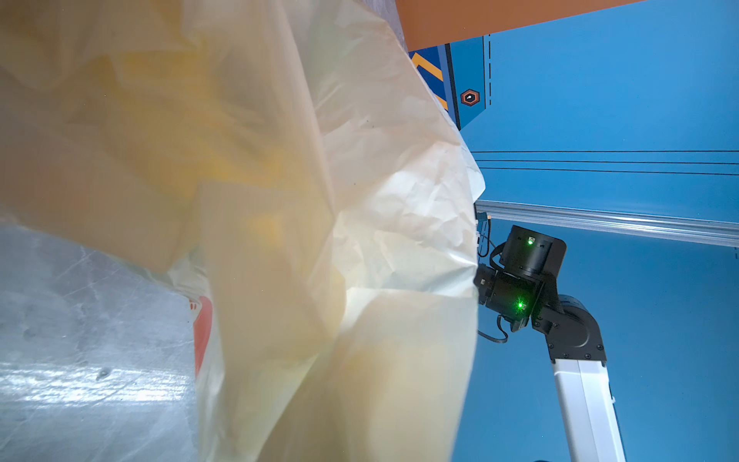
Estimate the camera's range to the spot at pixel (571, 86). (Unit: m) 0.529
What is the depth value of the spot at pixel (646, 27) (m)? 0.415
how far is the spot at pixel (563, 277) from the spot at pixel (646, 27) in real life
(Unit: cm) 60.7
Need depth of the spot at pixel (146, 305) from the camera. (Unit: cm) 21.3
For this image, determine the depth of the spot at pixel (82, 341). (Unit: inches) 7.2
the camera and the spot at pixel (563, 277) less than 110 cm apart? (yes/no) Yes
